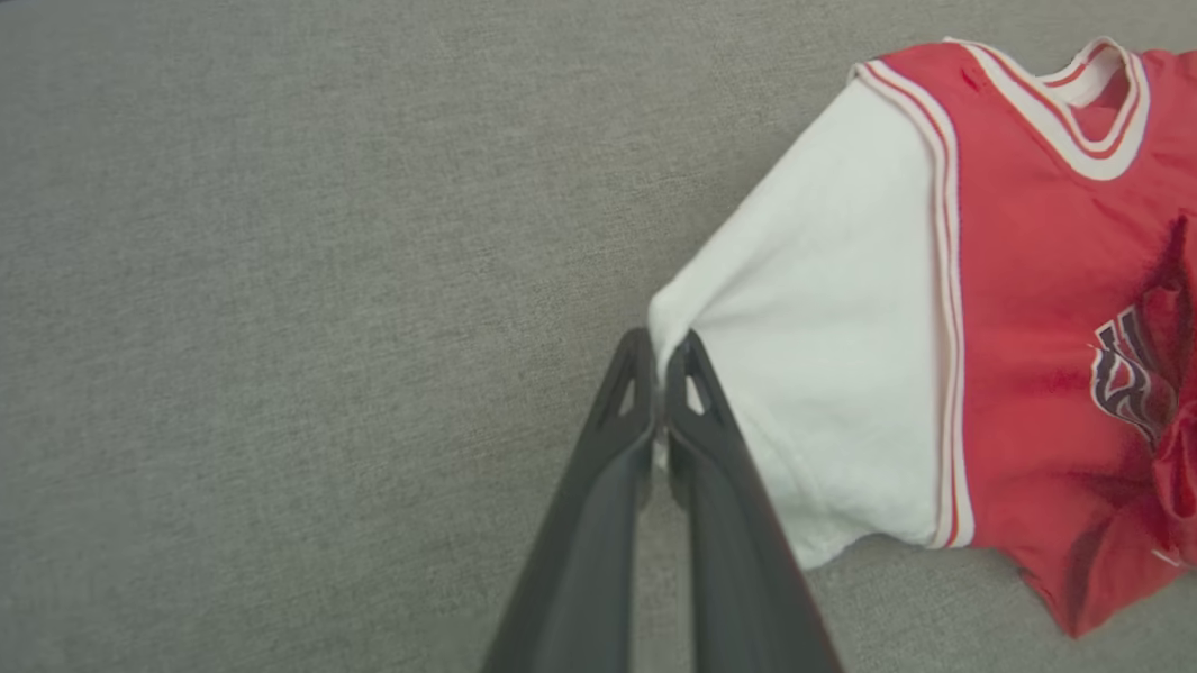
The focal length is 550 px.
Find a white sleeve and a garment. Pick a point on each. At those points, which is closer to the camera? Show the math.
White sleeve: at (806, 298), depth ≈ 14.3 cm
Garment: at (912, 292), depth ≈ 16.4 cm
Depths: 14.3 < 16.4
Closer to the camera: white sleeve
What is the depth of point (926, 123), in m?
0.16
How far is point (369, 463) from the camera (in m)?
0.18
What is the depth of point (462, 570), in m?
0.17
